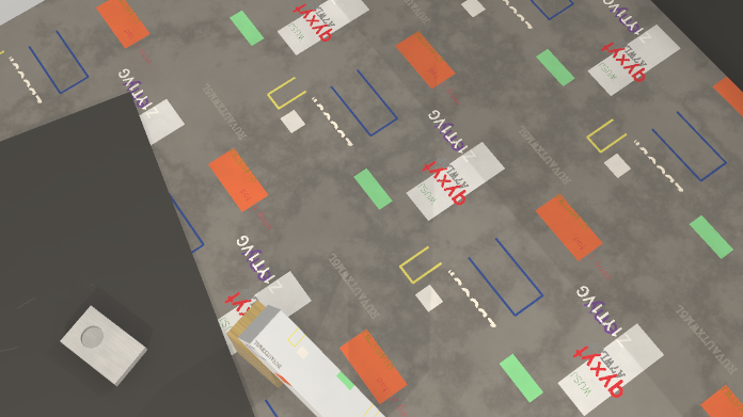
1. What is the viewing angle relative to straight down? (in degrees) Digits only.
22
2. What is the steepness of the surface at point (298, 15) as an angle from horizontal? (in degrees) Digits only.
0
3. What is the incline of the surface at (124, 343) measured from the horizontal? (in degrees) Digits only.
0
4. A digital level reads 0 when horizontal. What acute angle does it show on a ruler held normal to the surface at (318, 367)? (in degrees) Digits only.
54
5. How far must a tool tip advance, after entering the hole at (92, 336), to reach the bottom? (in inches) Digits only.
0.2
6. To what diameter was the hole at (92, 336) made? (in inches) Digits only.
1.0
